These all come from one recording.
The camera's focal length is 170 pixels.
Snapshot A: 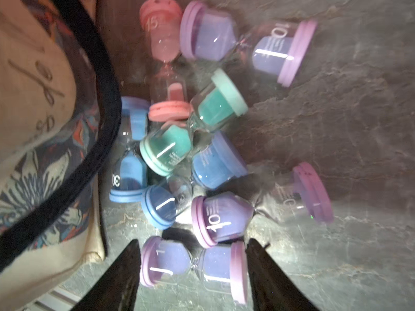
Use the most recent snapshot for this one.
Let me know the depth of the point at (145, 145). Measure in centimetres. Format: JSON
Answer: {"result_cm": 16.0}
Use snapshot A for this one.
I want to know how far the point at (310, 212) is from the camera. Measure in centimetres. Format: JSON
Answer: {"result_cm": 13.6}
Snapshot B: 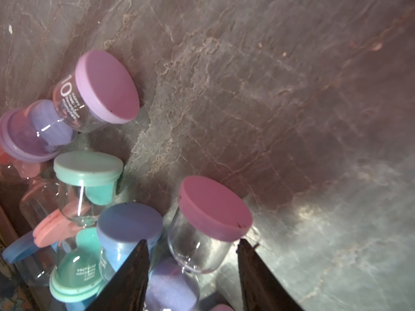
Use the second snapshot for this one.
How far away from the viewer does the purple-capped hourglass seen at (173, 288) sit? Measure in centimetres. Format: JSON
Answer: {"result_cm": 10.8}
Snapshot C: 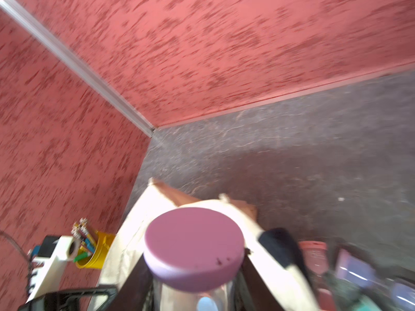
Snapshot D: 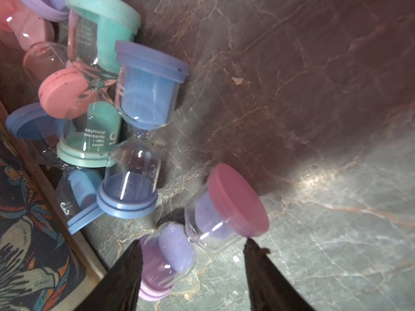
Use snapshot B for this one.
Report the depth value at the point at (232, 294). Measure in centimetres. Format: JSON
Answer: {"result_cm": 13.4}
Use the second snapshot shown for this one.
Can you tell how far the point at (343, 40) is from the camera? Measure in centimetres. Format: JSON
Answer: {"result_cm": 9.6}
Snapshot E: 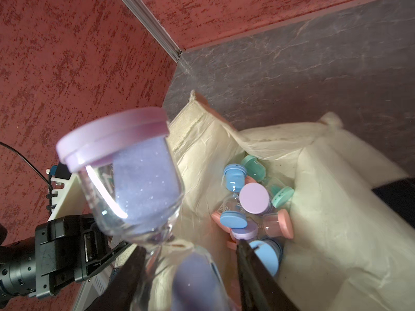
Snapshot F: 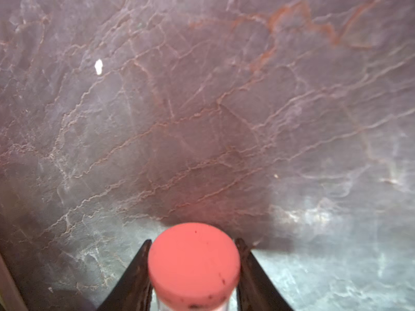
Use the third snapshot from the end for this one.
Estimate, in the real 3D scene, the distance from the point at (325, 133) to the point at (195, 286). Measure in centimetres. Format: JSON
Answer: {"result_cm": 15.8}
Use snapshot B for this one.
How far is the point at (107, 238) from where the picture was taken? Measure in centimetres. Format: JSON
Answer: {"result_cm": 10.1}
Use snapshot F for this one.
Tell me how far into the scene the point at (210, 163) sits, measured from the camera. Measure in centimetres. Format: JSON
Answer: {"result_cm": 9.6}
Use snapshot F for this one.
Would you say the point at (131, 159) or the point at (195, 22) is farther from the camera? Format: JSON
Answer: {"result": "point at (131, 159)"}
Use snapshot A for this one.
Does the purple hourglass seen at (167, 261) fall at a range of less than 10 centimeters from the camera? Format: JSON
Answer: {"result": false}
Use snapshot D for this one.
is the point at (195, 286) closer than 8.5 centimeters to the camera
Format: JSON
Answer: {"result": false}
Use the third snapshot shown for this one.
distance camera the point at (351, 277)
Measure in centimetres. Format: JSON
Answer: {"result_cm": 29.4}
